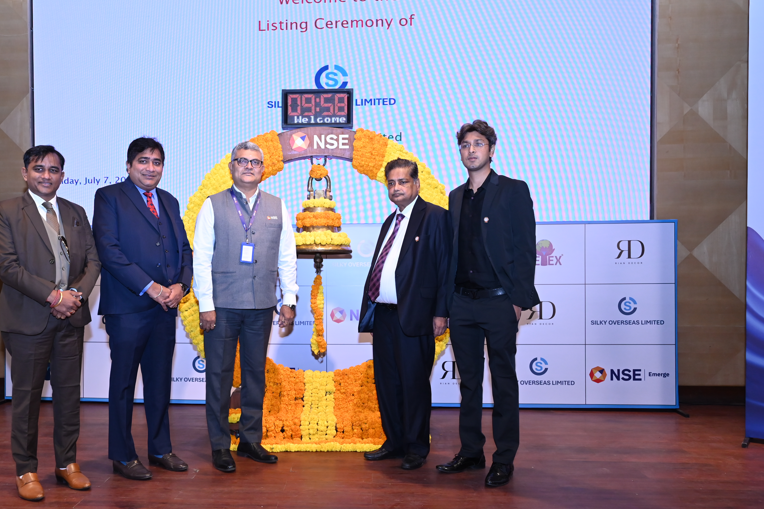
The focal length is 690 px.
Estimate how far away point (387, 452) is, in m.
3.836
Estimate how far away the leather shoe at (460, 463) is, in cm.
365.3
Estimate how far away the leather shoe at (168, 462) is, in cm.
367.6
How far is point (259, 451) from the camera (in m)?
3.831
